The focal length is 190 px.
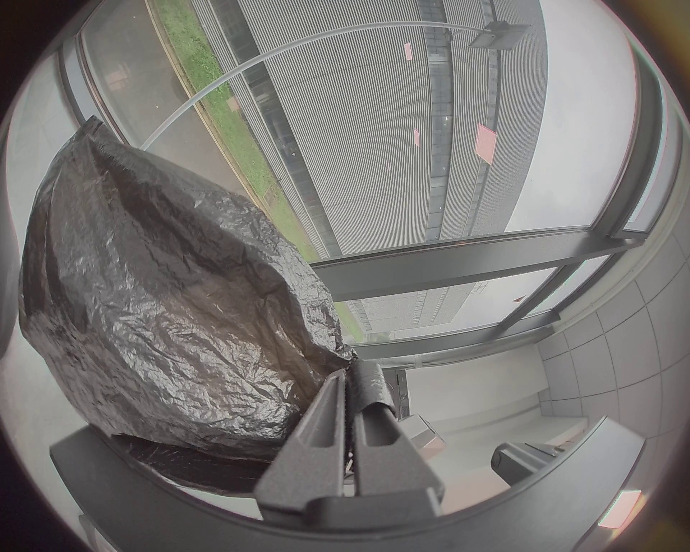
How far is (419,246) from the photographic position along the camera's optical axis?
72.1 cm

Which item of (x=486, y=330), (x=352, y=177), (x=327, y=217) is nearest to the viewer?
(x=352, y=177)

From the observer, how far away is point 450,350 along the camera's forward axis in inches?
77.45

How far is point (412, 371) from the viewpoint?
78.53 inches

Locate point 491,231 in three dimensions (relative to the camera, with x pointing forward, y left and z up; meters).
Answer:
(0.649, -0.619, 0.190)

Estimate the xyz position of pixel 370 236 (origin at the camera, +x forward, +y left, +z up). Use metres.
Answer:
(0.696, -0.099, 0.153)

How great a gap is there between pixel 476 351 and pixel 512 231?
6.107ft

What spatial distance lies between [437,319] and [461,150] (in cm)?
135.8

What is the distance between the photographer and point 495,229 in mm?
648

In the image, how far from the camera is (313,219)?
0.623 m

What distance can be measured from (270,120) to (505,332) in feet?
8.706

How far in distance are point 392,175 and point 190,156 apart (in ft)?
1.960

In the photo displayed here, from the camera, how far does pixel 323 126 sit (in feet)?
1.231

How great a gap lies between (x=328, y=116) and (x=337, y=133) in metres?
0.049

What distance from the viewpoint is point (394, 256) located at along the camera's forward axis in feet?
2.394

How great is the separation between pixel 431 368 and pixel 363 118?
241.2 centimetres

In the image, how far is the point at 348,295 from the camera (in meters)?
0.710

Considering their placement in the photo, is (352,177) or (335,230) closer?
(352,177)

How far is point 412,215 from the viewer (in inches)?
23.98

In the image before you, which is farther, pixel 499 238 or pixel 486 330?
pixel 486 330

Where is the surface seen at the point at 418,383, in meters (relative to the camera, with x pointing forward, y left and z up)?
(1.912, -0.858, -1.247)

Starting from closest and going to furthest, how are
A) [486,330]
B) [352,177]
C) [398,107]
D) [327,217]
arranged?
[398,107] → [352,177] → [327,217] → [486,330]

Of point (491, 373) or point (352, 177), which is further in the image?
point (491, 373)
